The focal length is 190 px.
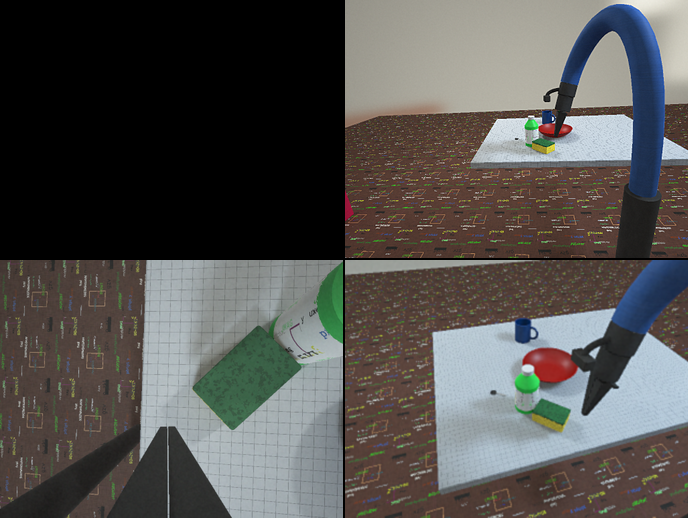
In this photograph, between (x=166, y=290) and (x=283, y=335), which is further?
(x=166, y=290)

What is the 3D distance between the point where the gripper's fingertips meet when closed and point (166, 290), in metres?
0.178

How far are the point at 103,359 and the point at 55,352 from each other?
0.302 metres

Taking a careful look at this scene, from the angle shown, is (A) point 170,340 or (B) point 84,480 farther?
(B) point 84,480

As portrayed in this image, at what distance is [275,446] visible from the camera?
21.7cm

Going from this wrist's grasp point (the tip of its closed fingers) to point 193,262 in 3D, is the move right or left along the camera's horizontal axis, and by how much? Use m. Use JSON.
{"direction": "right", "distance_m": 0.029}

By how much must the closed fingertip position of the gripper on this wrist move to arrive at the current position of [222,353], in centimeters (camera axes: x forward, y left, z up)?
(8.3, -6.2, 7.4)

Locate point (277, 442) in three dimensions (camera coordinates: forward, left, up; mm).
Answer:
(216, -121, -60)

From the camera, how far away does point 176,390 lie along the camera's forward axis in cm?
22.8

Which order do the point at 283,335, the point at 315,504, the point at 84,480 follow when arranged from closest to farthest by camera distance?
the point at 283,335
the point at 315,504
the point at 84,480

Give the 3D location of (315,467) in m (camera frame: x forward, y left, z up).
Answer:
(0.212, -0.161, -0.088)

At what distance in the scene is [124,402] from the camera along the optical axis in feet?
3.601

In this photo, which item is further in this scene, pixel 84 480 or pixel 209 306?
pixel 84 480

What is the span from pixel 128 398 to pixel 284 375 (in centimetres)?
98.3

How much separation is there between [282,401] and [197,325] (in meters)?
0.132

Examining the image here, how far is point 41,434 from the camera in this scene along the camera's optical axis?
3.756 ft

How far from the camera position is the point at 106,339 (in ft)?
3.648

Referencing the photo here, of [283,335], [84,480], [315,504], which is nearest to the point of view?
[283,335]

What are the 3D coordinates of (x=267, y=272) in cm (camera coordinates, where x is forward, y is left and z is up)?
(22.0, -11.1, 13.5)

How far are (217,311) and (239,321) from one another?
2.7 centimetres

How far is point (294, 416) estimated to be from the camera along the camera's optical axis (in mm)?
215

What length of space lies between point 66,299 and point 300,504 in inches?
54.31

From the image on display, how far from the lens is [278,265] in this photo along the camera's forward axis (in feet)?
0.717

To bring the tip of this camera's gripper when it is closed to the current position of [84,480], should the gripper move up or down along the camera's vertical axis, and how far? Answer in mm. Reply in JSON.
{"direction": "down", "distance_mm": 186}

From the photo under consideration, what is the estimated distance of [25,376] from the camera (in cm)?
116.0

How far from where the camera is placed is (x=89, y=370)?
112.0 cm

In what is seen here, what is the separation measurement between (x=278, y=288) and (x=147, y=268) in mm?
157
